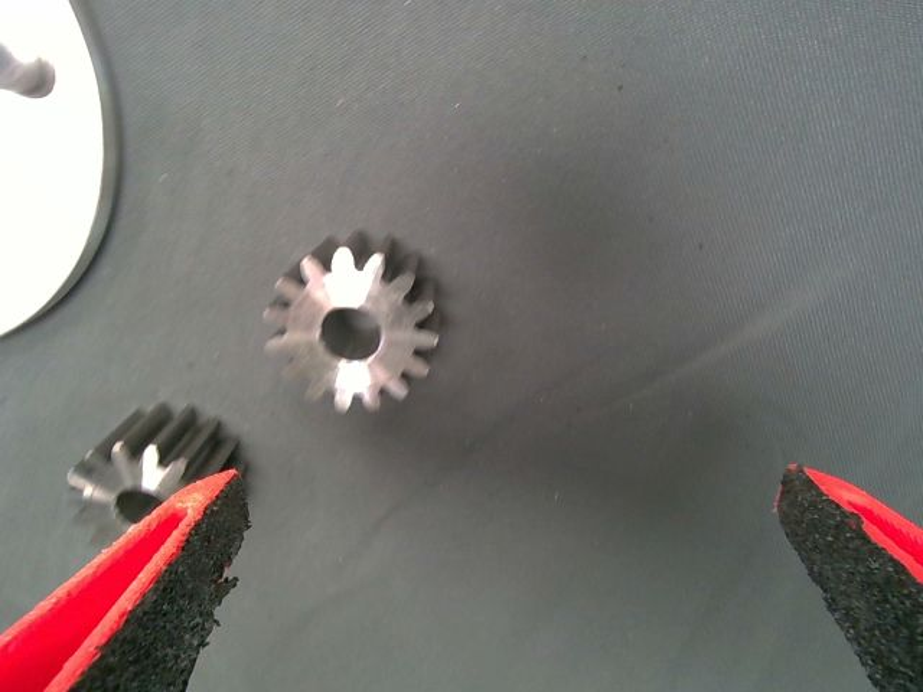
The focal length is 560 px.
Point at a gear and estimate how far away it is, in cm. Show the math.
Location: (351, 338)
Opposite edges: (299, 270), (407, 385)
Span in pixels = √((407 - 299)² + (385 - 270)²) = 158 px
Actual span ≈ 3.8 cm
Depth = focal length × actual span / span in pixels = 560 × 3.8 / 158 = 13.5 cm
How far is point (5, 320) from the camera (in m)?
0.151
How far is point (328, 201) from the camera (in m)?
0.146
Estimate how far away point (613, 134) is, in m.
0.142
